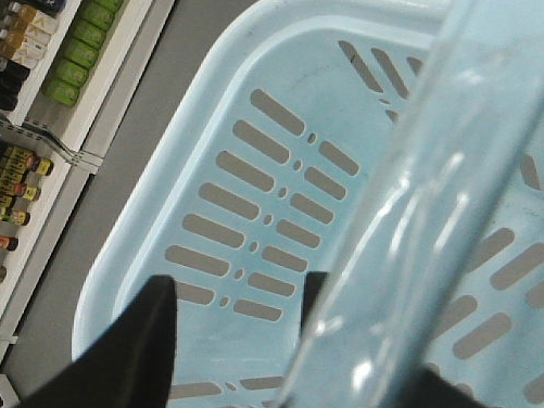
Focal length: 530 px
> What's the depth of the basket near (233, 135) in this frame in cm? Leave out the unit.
25.2
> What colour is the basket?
The basket is light blue.
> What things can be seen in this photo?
There is a slotted plastic basket, a blurry shiny object close to the camera, dark gripper fingers, and shelves holding rows of packaged goods.
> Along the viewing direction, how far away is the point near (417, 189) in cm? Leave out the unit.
8.2
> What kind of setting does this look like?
It looks like a store aisle, with stocked shelves beside a grey floor.
